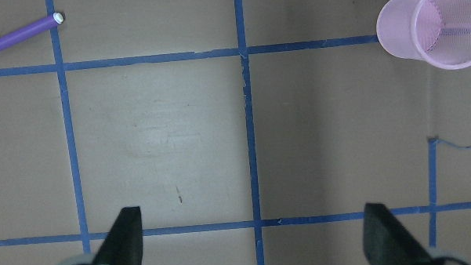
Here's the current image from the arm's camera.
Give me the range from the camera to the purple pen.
~18 inches.
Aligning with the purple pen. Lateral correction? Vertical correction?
Left by 9 inches; up by 4 inches.
